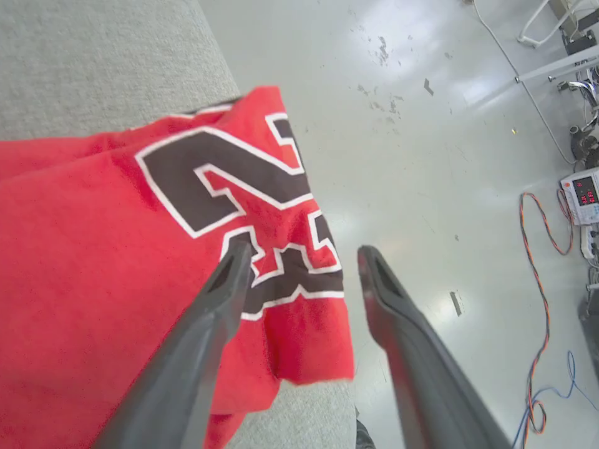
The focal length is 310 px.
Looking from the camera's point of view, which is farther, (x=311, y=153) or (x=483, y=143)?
(x=483, y=143)

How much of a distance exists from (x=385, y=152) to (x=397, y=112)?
0.306ft

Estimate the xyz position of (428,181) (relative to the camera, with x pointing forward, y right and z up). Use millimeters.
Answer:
(576, 241, 79)

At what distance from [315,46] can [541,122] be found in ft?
2.774

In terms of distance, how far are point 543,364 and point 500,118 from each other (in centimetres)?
67.4

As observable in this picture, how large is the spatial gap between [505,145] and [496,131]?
0.153ft

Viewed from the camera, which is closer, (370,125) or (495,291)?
(370,125)

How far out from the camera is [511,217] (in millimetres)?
724

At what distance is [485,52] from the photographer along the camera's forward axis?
0.806 metres

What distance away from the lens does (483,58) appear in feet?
2.601

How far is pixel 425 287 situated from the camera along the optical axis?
55.8 centimetres

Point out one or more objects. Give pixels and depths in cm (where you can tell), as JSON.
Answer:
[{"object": "glossy grey floor", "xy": [423, 125], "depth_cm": 59.7}, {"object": "red cloth", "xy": [48, 249]}, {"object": "orange cable", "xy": [533, 257]}]

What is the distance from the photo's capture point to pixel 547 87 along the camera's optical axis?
1.020 metres

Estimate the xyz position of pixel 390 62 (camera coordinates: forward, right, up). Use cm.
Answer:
(57.3, 17.0, 30.2)

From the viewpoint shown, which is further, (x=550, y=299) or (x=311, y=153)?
(x=550, y=299)

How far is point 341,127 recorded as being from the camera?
0.480 metres

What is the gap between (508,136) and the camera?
31.14 inches

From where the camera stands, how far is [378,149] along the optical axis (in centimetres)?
51.7
